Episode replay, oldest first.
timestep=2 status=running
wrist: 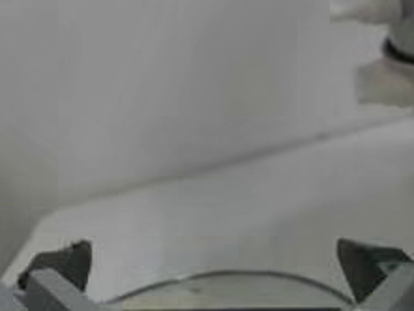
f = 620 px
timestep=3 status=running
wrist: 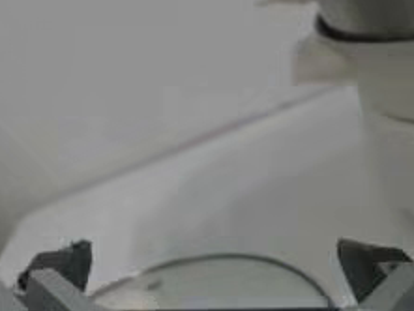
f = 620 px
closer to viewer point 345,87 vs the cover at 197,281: The cover at 197,281
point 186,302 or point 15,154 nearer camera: Point 186,302
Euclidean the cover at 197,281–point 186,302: 2.3 cm
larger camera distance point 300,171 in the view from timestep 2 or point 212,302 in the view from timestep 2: Point 300,171 in the view from timestep 2
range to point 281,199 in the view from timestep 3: 55.6 cm
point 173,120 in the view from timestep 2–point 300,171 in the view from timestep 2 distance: 17.5 cm
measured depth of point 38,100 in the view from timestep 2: 75.6 cm
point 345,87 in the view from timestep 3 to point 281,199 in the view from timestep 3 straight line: 24.0 cm
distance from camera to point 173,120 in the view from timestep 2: 75.9 cm
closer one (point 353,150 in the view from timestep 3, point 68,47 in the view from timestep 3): Point 353,150 in the view from timestep 3
